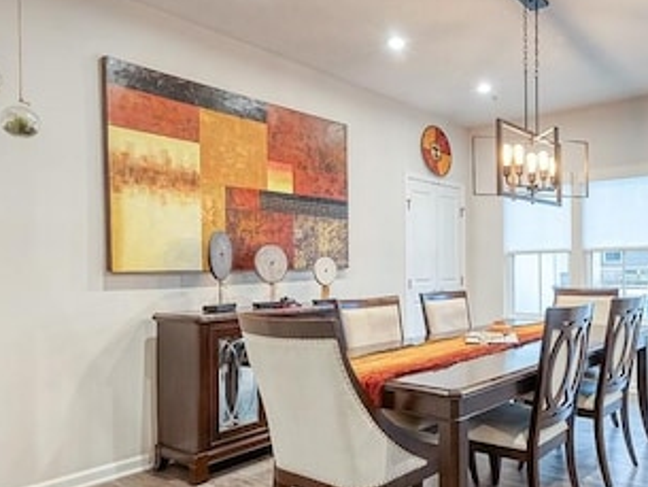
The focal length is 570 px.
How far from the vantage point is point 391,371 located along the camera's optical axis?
7.52 ft

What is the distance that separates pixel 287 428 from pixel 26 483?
5.92 ft

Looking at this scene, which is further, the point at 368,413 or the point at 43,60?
the point at 43,60

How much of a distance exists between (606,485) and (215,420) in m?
2.19

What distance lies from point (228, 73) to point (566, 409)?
307 cm

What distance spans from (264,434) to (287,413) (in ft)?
5.45

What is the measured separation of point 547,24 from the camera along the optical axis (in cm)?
349

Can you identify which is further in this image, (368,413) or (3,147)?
(3,147)

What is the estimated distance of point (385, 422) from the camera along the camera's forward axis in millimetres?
1969

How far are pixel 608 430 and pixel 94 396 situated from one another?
3246 mm

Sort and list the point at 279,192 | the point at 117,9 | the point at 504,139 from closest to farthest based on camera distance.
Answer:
1. the point at 504,139
2. the point at 117,9
3. the point at 279,192

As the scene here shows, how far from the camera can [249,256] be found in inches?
164

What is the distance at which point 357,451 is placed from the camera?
1.96 meters

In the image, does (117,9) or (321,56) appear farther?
(321,56)

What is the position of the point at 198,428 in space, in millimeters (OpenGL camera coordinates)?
(-655, -1039, -3380)

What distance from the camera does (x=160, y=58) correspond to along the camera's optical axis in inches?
151

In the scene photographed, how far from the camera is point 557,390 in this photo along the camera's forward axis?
235cm

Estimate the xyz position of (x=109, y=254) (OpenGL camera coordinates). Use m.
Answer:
(-1.14, -0.07, -3.57)

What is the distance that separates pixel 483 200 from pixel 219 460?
3964 millimetres

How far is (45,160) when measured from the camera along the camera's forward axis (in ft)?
11.2

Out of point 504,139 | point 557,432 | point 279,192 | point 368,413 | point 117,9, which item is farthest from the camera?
point 279,192

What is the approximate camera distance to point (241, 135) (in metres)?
4.16

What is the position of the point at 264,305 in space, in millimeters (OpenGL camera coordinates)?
(-342, -408, -3859)
